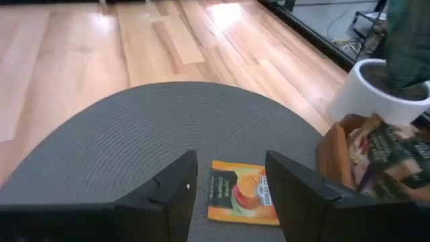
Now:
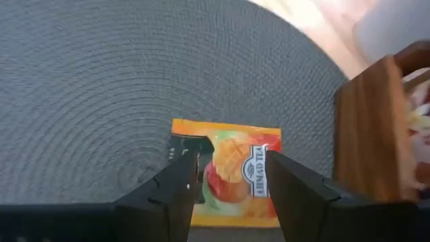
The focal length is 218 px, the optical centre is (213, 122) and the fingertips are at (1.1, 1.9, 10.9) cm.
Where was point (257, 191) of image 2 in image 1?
[265, 202]
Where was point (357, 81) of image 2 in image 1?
[325, 138]
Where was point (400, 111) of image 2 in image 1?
[345, 152]
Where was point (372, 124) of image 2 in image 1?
[333, 162]
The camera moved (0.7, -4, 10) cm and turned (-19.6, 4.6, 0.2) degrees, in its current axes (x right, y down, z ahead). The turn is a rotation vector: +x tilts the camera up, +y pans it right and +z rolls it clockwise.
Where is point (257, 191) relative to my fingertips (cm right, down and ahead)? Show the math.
Match in image 1: (265, 202)
Lens distortion: small
With the camera's turn undone = (265, 202) rotated by (19.6, -4.6, -0.2) degrees = (244, 123)
Disparity in y = 123 − 191 = -68 px
Pixels from centre = 123 − 122 = 1 px
Depth = (focal length × move down − pixels from centre × move ahead) / disparity = (218 × (-4) − 1 × 10) / (-68) = (-872 − 10) / (-68) = -882 / (-68) = 13.0 cm
Right of the camera = (x − centre x) × depth / focal length = (257 − 213) × 13.0 / 218 = 2.6 cm
Down from the camera = (y − centre y) × depth / focal length = (191 − 122) × 13.0 / 218 = 4.1 cm
Offset = (right, down, depth) − fingertips = (2.6, 4.1, 13.0) − (1.1, 1.9, 10.9) = (1.5, 2.2, 2.1) cm
Would closing now pinch that exact spot? no
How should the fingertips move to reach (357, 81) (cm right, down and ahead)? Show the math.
Match in image 1: (325, 138)
Lens distortion: small
With the camera's turn undone = (325, 138) rotated by (19.6, -4.6, -0.2) degrees = (307, 62)
Disparity in x = 307 − 357 = -50 px
Pixels from centre = 307 − 213 = 94 px
Depth = (focal length × move right − pixels from centre × move ahead) / disparity = (218 × 0.7 − 94 × 10) / (-50) = (152.6 − 940) / (-50) = -787.4 / (-50) = 15.7 cm
Right of the camera = (x − centre x) × depth / focal length = (357 − 213) × 15.7 / 218 = 10.4 cm
Down from the camera = (y − centre y) × depth / focal length = (81 − 122) × 15.7 / 218 = -3.0 cm
Offset = (right, down, depth) − fingertips = (10.4, -3.0, 15.7) − (1.1, 1.9, 10.9) = (9.3, -4.9, 4.8) cm
Would closing now pinch that exact spot? no
